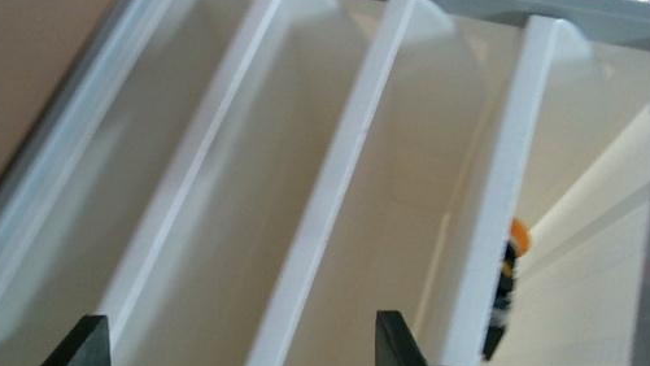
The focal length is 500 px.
Would the hand remain short of the white drawer fronts at pixel (310,210) following a 0.02 metres forward move along its axis?
Answer:
yep
The white drawer fronts at pixel (310,210) — how much sideways and how much up or down to line up? Use meters.
Answer:
0.024 right and 0.030 up
